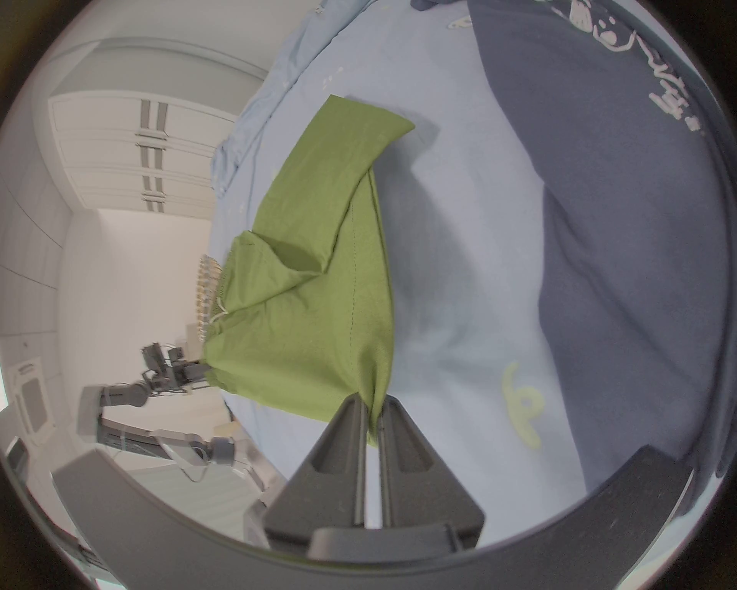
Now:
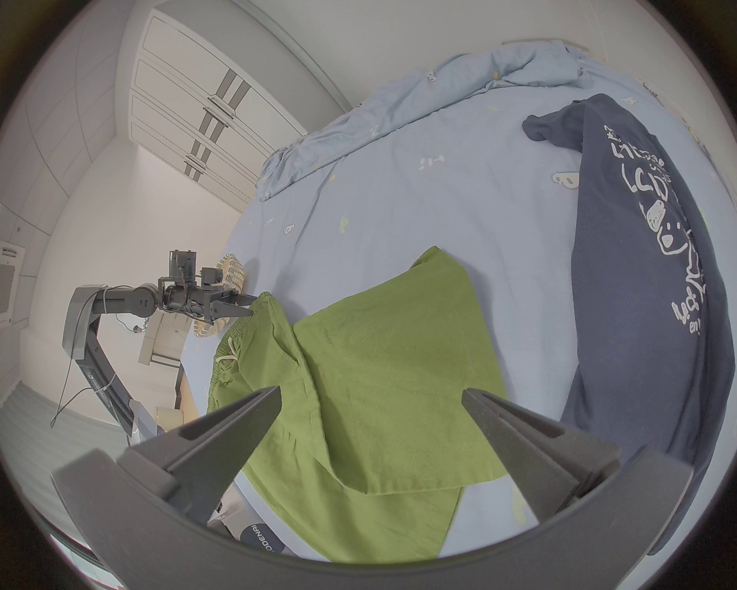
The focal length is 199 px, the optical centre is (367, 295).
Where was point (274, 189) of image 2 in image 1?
[225, 181]
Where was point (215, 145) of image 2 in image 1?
[162, 170]
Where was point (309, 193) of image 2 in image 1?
[249, 168]
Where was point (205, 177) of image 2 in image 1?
[168, 204]
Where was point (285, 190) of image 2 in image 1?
[234, 177]
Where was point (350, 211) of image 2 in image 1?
[277, 160]
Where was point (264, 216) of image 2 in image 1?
[224, 210]
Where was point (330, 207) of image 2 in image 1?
[263, 167]
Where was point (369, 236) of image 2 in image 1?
hidden
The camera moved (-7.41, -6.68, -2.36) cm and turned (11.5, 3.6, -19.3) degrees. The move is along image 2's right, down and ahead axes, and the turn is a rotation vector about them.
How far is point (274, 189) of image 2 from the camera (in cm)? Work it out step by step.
Match in image 1: (225, 181)
Lens distortion: too large to triangulate
Depth ≈ 77.9 cm
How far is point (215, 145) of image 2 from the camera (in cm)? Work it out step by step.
Match in image 1: (162, 170)
Lens distortion: too large to triangulate
Depth ≈ 108.4 cm
